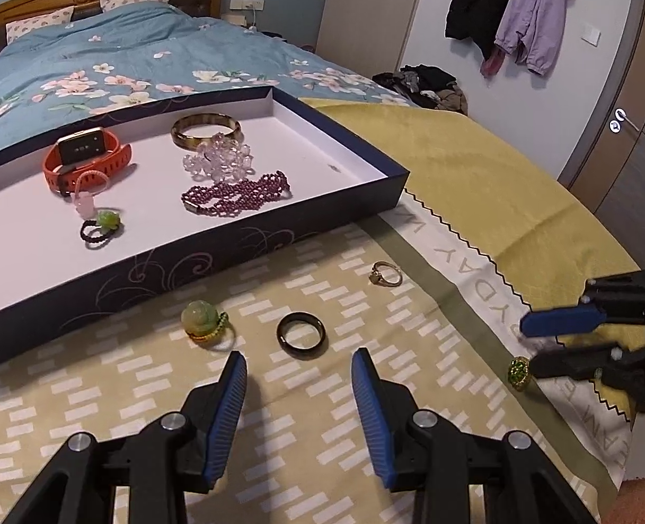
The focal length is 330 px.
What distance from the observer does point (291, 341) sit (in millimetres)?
143

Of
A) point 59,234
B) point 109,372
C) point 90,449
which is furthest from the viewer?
point 59,234

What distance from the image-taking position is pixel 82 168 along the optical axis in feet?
0.557

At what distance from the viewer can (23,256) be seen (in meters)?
0.133

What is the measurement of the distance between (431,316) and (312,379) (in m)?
0.078

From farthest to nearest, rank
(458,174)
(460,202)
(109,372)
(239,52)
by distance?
(239,52)
(458,174)
(460,202)
(109,372)

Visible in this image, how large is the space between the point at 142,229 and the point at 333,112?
0.260 metres

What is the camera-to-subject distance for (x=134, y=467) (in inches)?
2.12

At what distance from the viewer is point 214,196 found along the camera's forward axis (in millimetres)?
201

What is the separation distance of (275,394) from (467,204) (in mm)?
237

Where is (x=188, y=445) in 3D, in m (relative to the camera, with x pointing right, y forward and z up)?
(-0.033, 0.068, -0.046)

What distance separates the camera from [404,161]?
0.987 feet

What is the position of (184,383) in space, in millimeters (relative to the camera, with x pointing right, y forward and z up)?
(-56, 118, -50)

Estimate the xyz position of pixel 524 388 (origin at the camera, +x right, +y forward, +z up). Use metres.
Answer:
(0.117, 0.149, -0.070)

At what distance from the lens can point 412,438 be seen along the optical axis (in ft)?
0.241

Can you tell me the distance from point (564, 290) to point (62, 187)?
393mm

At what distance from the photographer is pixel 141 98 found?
457 millimetres

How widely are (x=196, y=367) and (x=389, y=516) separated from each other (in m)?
0.101

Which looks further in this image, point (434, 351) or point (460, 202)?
point (460, 202)

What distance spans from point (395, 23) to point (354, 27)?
1.257ft

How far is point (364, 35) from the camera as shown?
1.860m

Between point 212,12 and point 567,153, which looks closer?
point 567,153
